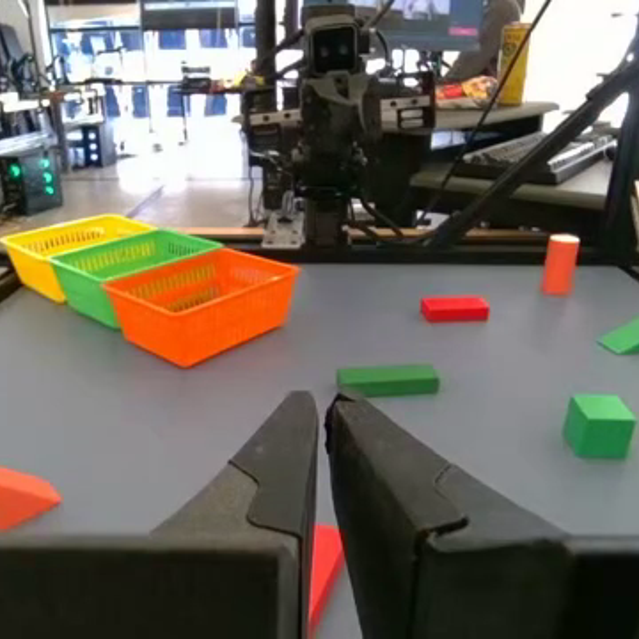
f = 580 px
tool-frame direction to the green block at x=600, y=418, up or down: down
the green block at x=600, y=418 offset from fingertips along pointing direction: 215 mm
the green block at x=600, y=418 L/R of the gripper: right
